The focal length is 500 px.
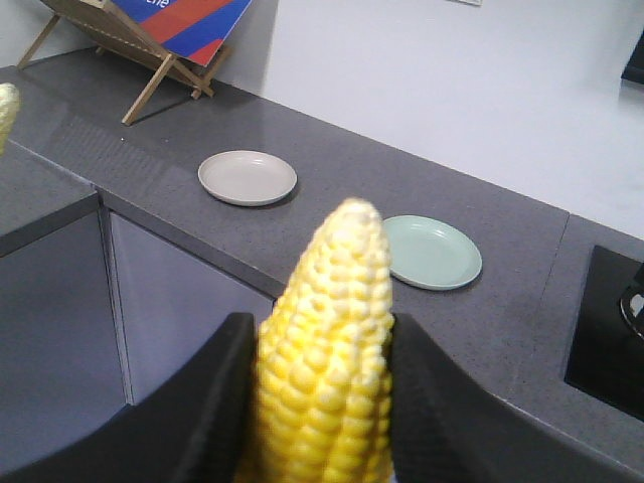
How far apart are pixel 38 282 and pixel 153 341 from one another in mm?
293

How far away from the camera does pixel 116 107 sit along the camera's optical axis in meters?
1.229

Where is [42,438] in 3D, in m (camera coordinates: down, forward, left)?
(0.464, 1.111, 0.612)

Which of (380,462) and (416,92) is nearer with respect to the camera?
(380,462)

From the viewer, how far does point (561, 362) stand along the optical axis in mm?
725

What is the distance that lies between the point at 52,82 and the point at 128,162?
474 millimetres

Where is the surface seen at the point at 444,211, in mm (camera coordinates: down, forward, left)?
(-35, 1032, -258)

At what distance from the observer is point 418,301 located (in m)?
0.796

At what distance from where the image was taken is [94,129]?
1.123 metres

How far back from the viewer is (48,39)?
1390 millimetres

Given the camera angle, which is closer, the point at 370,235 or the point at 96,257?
the point at 370,235

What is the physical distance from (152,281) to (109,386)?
41.9 cm

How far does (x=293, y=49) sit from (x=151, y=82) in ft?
1.211

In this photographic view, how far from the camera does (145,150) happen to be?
1080 millimetres

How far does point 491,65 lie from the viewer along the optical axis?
105.9 centimetres

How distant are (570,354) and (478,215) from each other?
0.366 meters

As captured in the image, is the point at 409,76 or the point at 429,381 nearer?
the point at 429,381

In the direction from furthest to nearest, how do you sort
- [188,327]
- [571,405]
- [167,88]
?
1. [167,88]
2. [188,327]
3. [571,405]

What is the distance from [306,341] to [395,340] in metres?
0.019

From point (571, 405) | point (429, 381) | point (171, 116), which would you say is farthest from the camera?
point (171, 116)

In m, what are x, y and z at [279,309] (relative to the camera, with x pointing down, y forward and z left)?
(0.019, 0.117, 0.010)

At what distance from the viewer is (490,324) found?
774 millimetres

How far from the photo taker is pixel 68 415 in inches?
45.71
